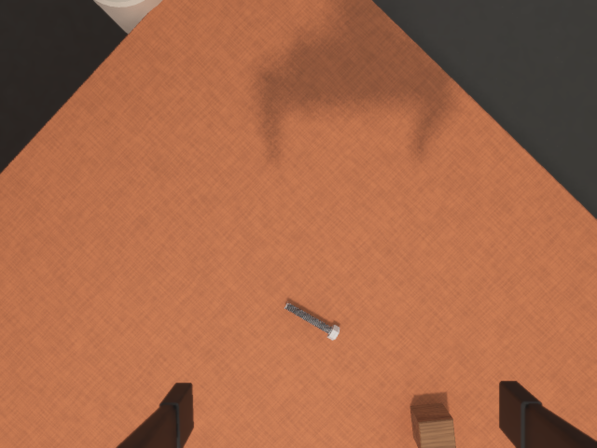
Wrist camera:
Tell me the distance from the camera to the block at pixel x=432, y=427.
Roughly 36.4 cm.
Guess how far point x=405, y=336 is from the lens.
Estimated at 39.3 cm.
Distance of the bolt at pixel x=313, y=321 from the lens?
Maybe 38.6 cm.
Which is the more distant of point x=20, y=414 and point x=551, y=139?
Point x=551, y=139 sits farther back.
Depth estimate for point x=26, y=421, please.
About 40.4 cm from the camera.
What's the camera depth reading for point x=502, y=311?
Roughly 39.0 cm from the viewpoint.
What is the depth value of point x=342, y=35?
38.4 cm, roughly.
